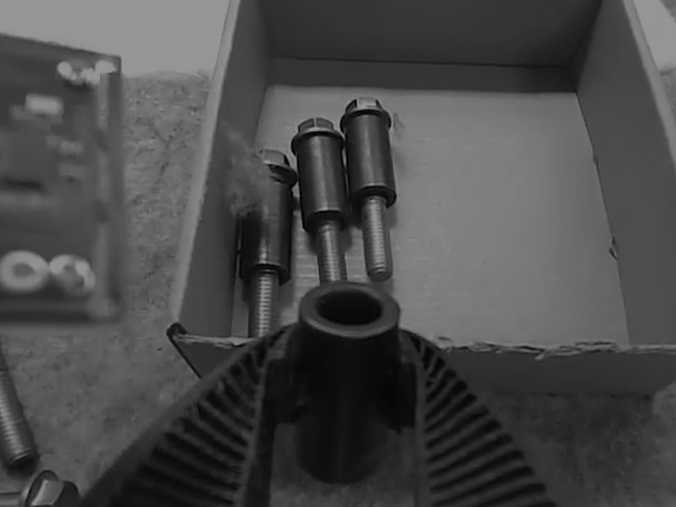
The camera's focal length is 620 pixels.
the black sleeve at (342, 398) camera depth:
4.5 in
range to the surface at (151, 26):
11.4 in
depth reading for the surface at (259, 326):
8.0 in
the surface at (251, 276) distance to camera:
8.4 in
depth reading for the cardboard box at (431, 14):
9.9 in
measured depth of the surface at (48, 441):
7.8 in
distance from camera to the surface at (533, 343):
8.4 in
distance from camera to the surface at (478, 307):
8.6 in
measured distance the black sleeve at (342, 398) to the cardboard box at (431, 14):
7.5 in
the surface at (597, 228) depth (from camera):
9.2 in
